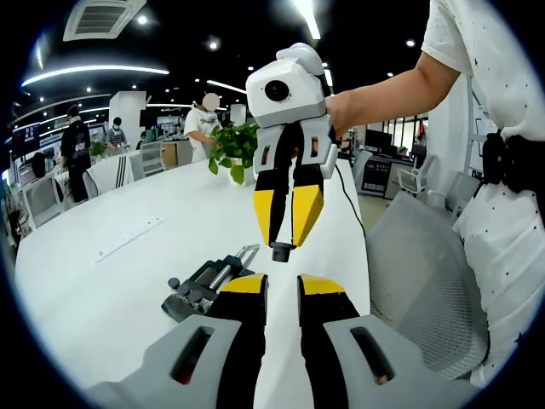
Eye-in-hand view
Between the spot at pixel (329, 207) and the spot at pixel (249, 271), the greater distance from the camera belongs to the spot at pixel (329, 207).
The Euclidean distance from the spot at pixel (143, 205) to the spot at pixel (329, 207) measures 28.3 inches.
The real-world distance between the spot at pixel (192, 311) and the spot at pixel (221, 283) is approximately 3.4 inches.
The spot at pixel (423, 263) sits 8.5 inches from the camera.
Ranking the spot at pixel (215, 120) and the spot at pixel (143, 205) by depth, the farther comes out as the spot at pixel (215, 120).
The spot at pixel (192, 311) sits 7.3 inches from the camera.
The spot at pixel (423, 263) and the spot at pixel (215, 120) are 70.8 inches apart.
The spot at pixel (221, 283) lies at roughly 10.6 inches from the camera.
